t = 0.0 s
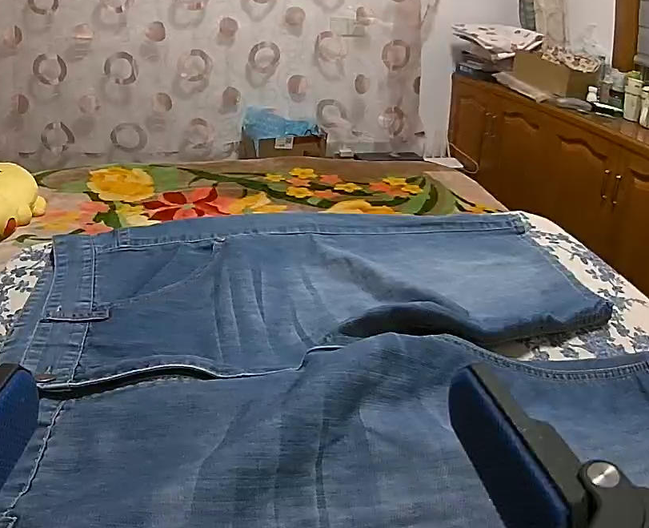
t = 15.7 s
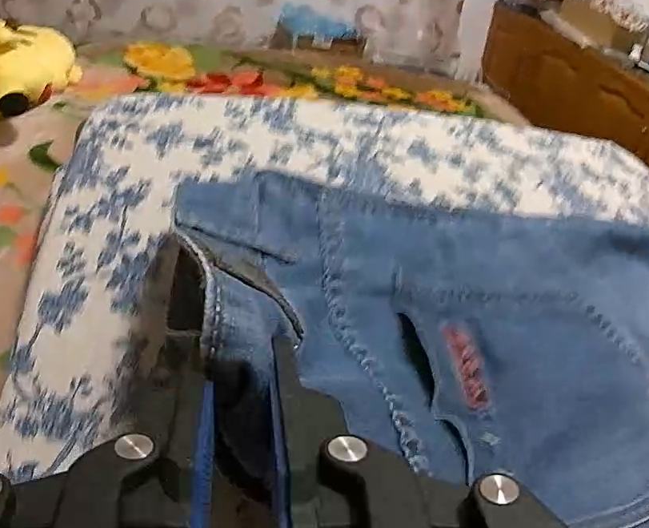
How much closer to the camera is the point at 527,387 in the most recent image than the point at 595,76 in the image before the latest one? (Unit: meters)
1.46 meters
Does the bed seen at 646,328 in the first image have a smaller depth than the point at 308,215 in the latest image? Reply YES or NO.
NO
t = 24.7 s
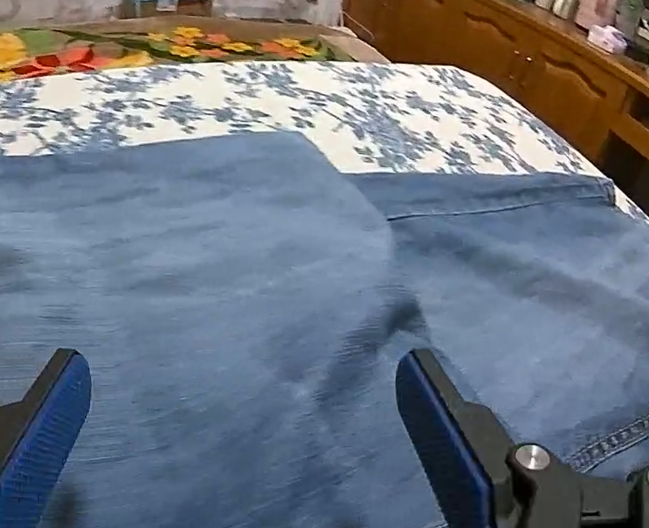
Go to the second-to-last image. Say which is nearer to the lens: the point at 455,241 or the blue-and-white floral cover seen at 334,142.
the point at 455,241
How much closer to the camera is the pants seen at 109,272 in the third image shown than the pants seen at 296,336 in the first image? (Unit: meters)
0.19 meters
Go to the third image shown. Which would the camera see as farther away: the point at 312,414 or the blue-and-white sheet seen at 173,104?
the blue-and-white sheet seen at 173,104
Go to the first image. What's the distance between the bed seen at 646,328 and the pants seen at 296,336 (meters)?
about 0.35 meters
